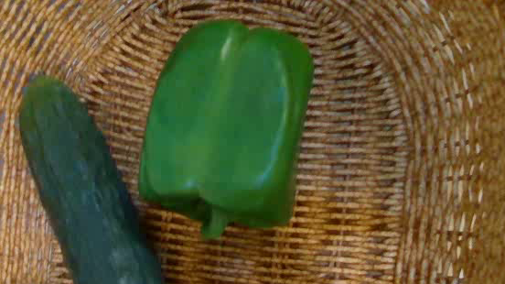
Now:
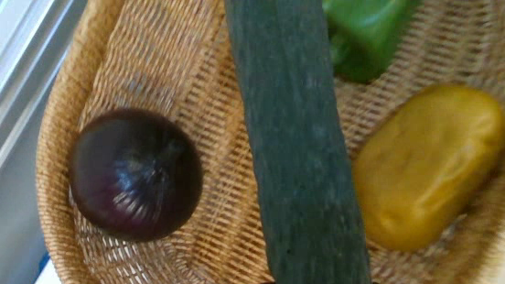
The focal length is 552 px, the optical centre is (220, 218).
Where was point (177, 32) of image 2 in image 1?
[19, 218]
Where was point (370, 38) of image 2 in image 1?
[263, 207]
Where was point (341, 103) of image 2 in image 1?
[252, 252]
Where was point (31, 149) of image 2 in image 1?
out of view
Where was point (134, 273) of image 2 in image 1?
out of view
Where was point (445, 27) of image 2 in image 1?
[345, 129]
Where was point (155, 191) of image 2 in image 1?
out of view
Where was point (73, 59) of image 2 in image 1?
out of view
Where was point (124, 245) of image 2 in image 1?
out of view
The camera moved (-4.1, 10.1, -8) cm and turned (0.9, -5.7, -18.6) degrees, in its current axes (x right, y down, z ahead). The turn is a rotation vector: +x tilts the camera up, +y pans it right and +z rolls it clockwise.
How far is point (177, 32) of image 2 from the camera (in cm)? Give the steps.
In image 1: (19, 218)
Lens distortion: small
Without the rotation = (19, 218) rotated by (-0.9, 5.7, 18.6) degrees = (87, 173)
Disparity in y = 173 - 32 = 141 px
Pixels from centre = 173 - 218 = -45 px
Depth = (focal length * move down - pixels from centre * move ahead) / disparity = (552 * 10.1 - (-45) * (-8)) / 141 = (5575.2 - 360) / 141 = 5215.2 / 141 = 37.0 cm
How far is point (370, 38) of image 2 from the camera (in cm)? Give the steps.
In image 1: (263, 207)
Lens distortion: small
Without the rotation = (263, 207) rotated by (-0.9, 5.7, 18.6) degrees = (318, 239)
Disparity in y = 239 - 38 = 201 px
Pixels from centre = 239 - 218 = 21 px
Depth = (focal length * move down - pixels from centre * move ahead) / disparity = (552 * 10.1 - 21 * (-8)) / 201 = (5575.2 - (-168)) / 201 = 5743.2 / 201 = 28.6 cm
